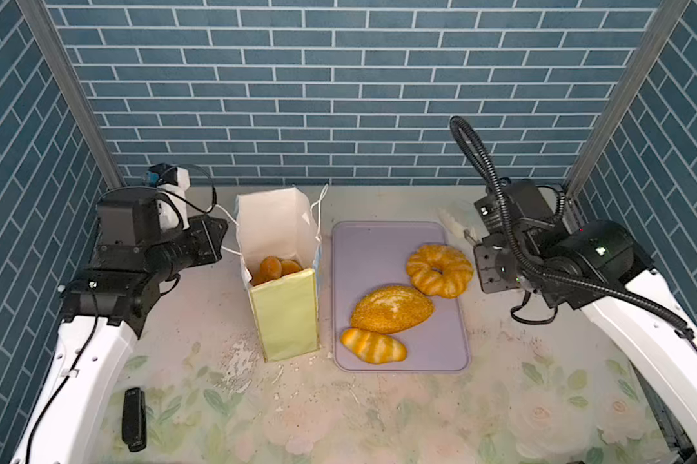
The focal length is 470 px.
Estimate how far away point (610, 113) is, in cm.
108.6
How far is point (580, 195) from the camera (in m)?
1.260
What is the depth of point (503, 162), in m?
1.231
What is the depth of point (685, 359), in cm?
41.8
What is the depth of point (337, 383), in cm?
91.0
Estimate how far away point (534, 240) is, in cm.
50.2
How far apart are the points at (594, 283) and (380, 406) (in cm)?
54.4
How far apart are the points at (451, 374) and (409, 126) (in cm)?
57.4
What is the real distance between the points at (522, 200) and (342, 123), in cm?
68.6
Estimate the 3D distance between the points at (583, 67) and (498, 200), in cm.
69.6
